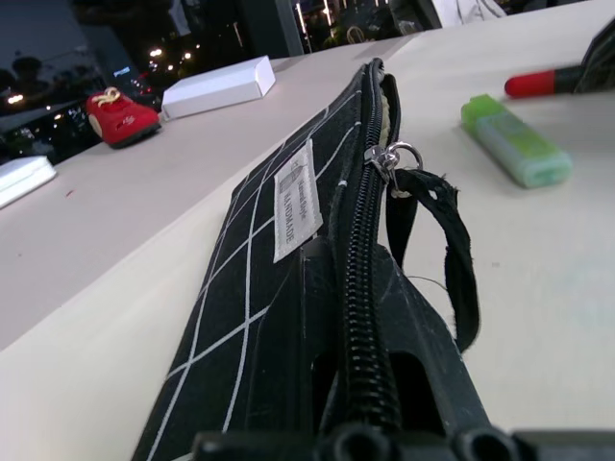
Query: Does the camera see the white label at <296, 197> from a shorter distance than the zipper at <360, 289>?
Result: No.
Query: Can you measure the zipper at <360, 289> to point <438, 341>, in inches?
Result: ~0.6 inches.
Query: I need to know which is nearer the camera, point <200, 87> or point <152, 172>.
Result: Point <152, 172>.
Query: What's the depth to point <438, 341>, in inches?
Result: ~2.6 inches.
Query: At what distance from the camera does point <264, 84> appear, in inches?
Result: ~22.1 inches.
Query: What's the distance to point <569, 276> from the camera position, in inches?
Result: ~5.6 inches.
